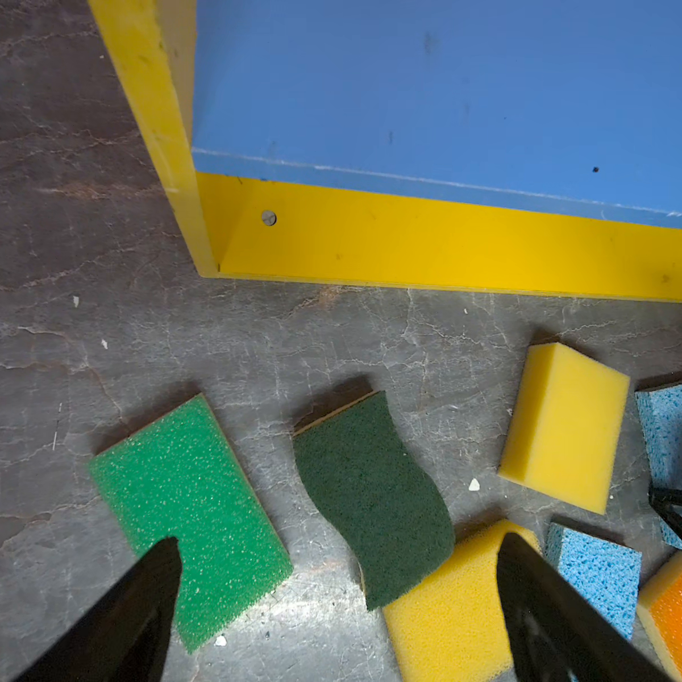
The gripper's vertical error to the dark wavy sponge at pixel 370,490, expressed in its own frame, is 3.8 inches down.
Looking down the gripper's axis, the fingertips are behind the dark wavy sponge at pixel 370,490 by 4.3 inches.
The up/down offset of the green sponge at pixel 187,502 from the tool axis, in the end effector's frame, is 3.4 inches down.
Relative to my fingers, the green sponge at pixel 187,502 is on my left.
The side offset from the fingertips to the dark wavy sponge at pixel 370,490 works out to 0.8 inches right.
